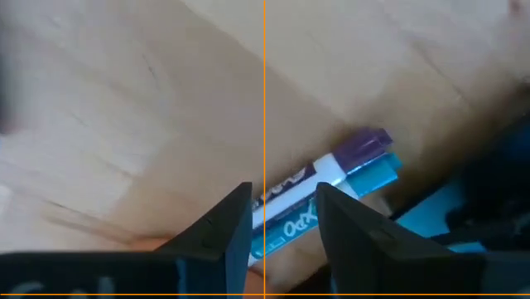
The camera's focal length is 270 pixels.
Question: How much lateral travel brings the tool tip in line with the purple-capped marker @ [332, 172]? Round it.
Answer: 3 cm to the right

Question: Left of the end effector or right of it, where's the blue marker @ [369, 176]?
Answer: right

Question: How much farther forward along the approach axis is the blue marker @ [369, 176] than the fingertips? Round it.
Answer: 3 cm

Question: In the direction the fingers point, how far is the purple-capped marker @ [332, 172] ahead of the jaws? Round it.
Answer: 4 cm

